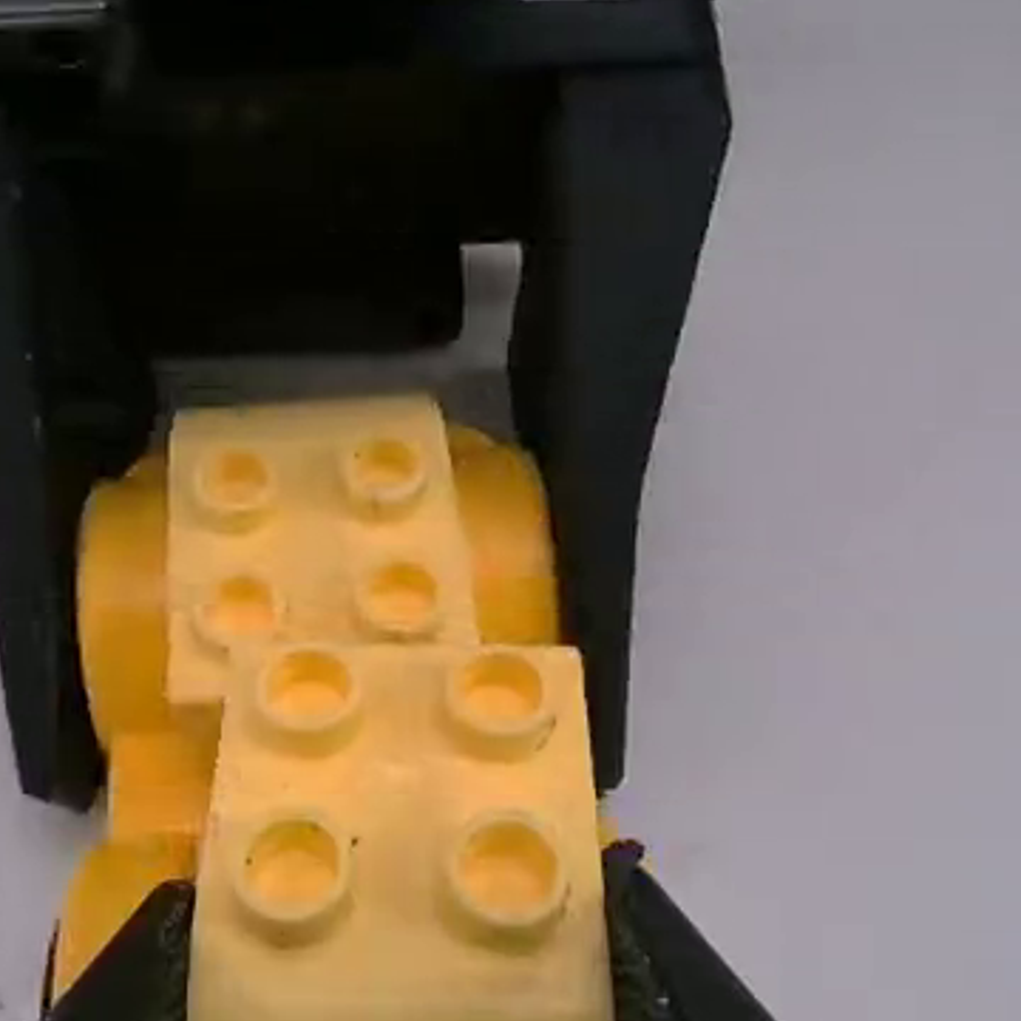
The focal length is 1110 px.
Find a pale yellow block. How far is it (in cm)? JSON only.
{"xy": [316, 528], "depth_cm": 11.9}
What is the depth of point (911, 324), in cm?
19.8
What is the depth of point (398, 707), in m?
0.097
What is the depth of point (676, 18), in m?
0.124
